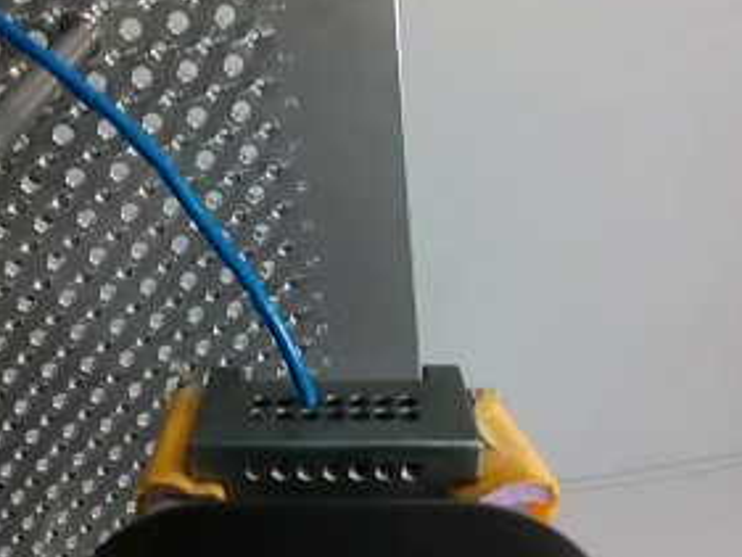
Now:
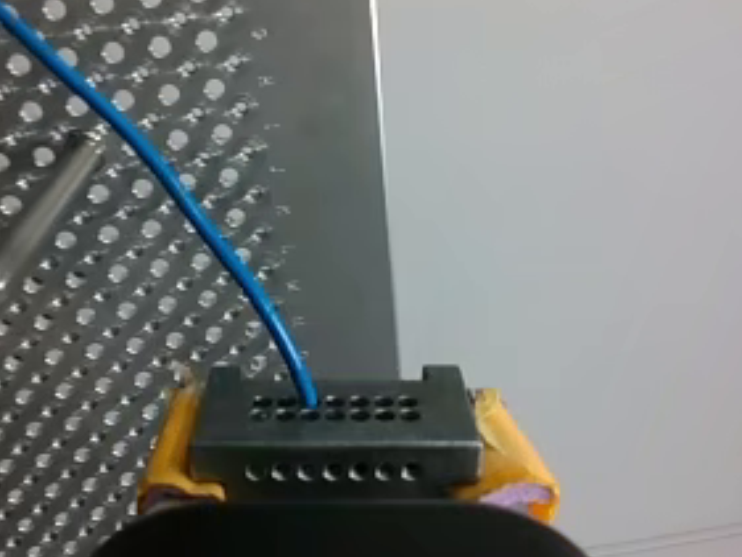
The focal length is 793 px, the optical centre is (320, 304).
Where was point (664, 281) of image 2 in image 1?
[681, 204]
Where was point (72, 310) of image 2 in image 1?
[73, 211]
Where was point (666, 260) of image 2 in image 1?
[684, 182]
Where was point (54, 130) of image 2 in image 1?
[47, 12]
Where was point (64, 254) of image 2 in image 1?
[62, 151]
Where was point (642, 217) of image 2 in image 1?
[661, 138]
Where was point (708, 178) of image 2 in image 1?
[731, 96]
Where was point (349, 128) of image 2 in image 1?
[363, 10]
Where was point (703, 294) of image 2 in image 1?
[721, 218]
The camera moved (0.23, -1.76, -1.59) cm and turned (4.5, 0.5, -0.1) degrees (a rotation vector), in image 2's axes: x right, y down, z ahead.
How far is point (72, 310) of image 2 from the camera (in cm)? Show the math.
Match in image 1: (73, 211)
Lens distortion: small
Corrected for the turn = (73, 211) rotated by (-4.5, -0.5, 0.1) degrees = (67, 273)
Shift in y = 273 - 310 = -37 px
Pixels from centre = 273 - 304 = -31 px
Depth = (focal length · move down - pixels from centre · move ahead) / shift = (793 · (-1.76) - (-31) · (-1.59)) / (-37) = (-1395.68 - 49.29) / (-37) = -1444.97 / (-37) = 39.1 cm
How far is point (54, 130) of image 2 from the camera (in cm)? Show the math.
Match in image 1: (47, 12)
Lens distortion: small
Corrected for the turn = (47, 12) rotated by (-4.5, -0.5, 0.1) degrees = (47, 80)
Shift in y = 80 - 130 = -50 px
Pixels from centre = 80 - 304 = -224 px
Depth = (focal length · move down - pixels from centre · move ahead) / shift = (793 · (-1.76) - (-224) · (-1.59)) / (-50) = (-1395.68 - 356.16) / (-50) = -1751.84 / (-50) = 35.0 cm
